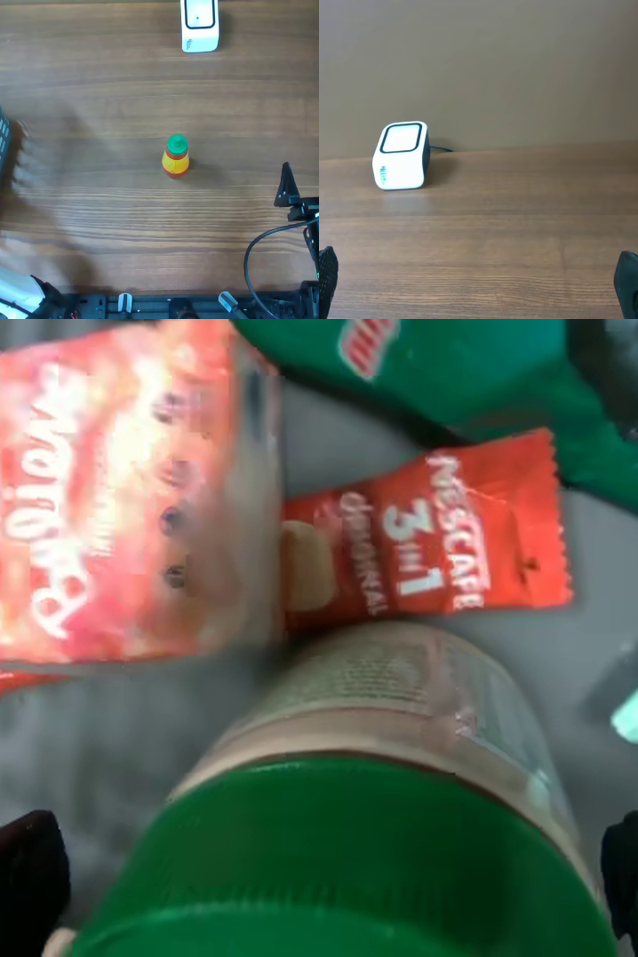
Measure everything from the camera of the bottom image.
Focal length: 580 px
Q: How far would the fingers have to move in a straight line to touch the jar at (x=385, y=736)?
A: 1.4 inches
